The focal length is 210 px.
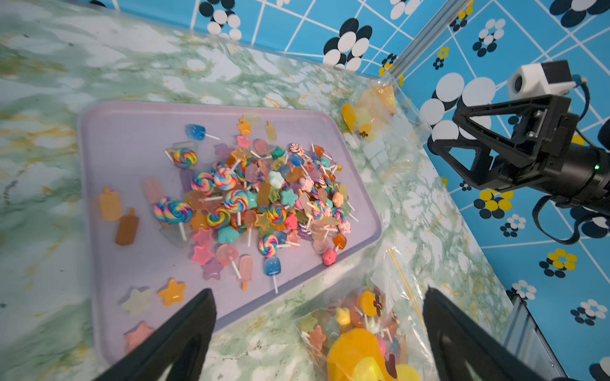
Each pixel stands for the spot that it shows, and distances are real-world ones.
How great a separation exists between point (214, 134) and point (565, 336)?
0.902 m

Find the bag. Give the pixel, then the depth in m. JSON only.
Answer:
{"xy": [362, 330], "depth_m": 0.262}

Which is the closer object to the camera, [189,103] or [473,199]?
[189,103]

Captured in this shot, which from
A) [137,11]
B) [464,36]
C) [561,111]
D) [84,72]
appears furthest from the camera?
[464,36]

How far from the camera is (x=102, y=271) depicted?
19.9cm

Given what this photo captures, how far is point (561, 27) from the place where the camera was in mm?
477

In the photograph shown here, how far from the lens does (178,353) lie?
0.080m

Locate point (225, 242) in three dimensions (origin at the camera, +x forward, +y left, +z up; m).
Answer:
(0.252, 0.106, -0.070)

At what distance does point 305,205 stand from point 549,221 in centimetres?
63.7

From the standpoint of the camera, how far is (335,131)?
468 mm

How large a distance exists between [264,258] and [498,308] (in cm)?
58.6

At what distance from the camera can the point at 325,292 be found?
0.306 m

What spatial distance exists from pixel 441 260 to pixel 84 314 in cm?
56.6

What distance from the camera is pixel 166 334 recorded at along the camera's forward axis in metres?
0.074

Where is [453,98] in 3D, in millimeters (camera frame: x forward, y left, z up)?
(659, -424, 232)

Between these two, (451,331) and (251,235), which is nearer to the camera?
(451,331)

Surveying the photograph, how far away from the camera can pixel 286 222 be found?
303mm

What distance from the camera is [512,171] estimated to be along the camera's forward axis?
0.244 metres

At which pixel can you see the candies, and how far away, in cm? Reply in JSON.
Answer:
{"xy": [257, 204], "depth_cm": 27.8}
